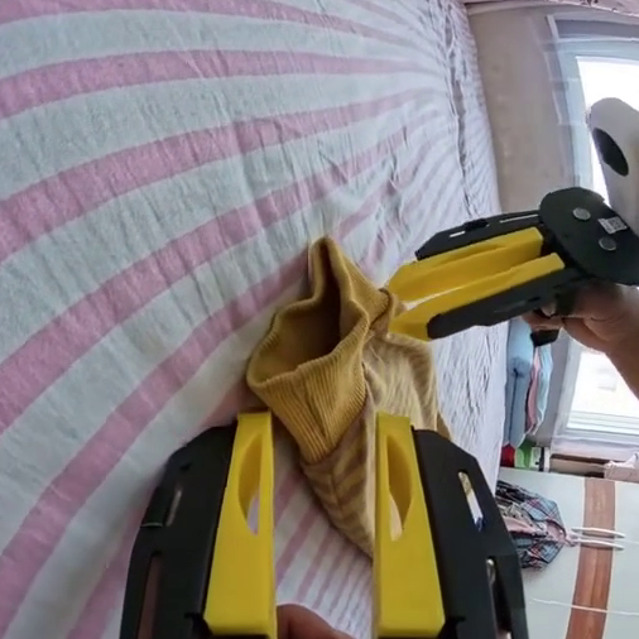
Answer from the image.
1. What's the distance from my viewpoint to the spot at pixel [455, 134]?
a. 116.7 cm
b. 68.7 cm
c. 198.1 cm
b
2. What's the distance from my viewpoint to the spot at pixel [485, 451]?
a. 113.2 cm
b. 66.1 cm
a
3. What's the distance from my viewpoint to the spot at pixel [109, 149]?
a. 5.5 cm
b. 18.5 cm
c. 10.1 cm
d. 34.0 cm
c
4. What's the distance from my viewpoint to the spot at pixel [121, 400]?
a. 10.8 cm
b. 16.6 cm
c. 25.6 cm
a
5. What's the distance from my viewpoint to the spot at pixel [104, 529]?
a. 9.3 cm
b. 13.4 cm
a
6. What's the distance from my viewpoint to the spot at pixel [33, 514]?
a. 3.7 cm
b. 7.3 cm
b
